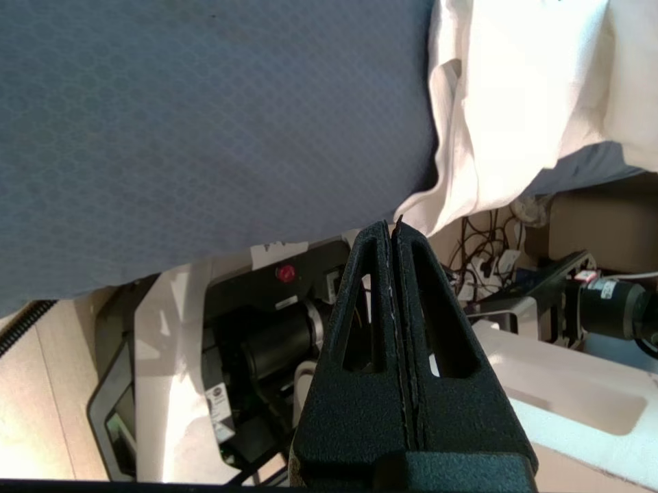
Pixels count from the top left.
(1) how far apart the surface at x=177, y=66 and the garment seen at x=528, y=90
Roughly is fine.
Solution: Around 25 cm.
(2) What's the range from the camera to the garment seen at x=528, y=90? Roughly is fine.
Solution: Around 33 cm.
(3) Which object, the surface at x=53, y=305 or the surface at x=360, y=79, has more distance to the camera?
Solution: The surface at x=53, y=305.
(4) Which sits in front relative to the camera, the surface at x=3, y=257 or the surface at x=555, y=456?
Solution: The surface at x=3, y=257.
